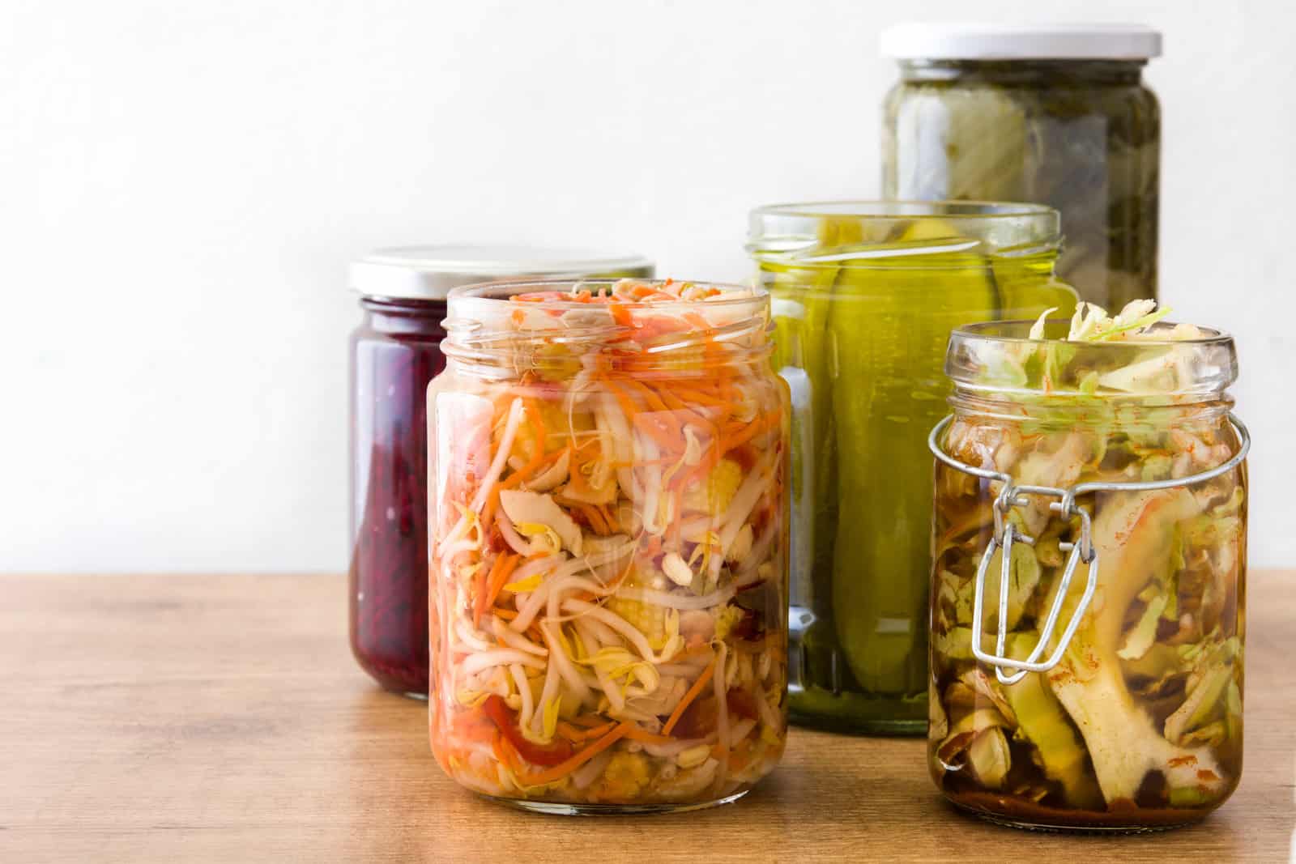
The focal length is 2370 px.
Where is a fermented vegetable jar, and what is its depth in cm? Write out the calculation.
Pixel: (880, 420)
Endpoints: (837, 727), (907, 202)
Size in the image = √((907 − 837)² + (727 − 202)²) = 530 px
Real size ≈ 15.1 cm
Depth = focal length × real size ÷ size in the image = 2370 × 15.1 ÷ 530 = 67.5 cm
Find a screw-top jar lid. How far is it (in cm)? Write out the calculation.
Pixel: (479, 268)
Endpoints: (351, 274), (650, 261)
Size in the image = √((650 − 351)² + (274 − 261)²) = 299 px
Real size ≈ 8.8 cm
Depth = focal length × real size ÷ size in the image = 2370 × 8.8 ÷ 299 = 69.8 cm
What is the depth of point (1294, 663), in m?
0.760
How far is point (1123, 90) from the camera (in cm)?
75.2
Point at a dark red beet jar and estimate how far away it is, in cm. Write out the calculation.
Pixel: (405, 429)
Endpoints: (362, 666), (455, 246)
Size in the image = √((455 − 362)² + (666 − 246)²) = 430 px
Real size ≈ 12.9 cm
Depth = focal length × real size ÷ size in the image = 2370 × 12.9 ÷ 430 = 71.1 cm
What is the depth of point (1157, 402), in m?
0.593
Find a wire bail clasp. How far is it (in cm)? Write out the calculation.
Pixel: (1006, 578)
Endpoints: (1014, 682), (1047, 487)
Size in the image = √((1047 − 1014)² + (682 − 487)²) = 198 px
Real size ≈ 4.9 cm
Depth = focal length × real size ÷ size in the image = 2370 × 4.9 ÷ 198 = 58.7 cm
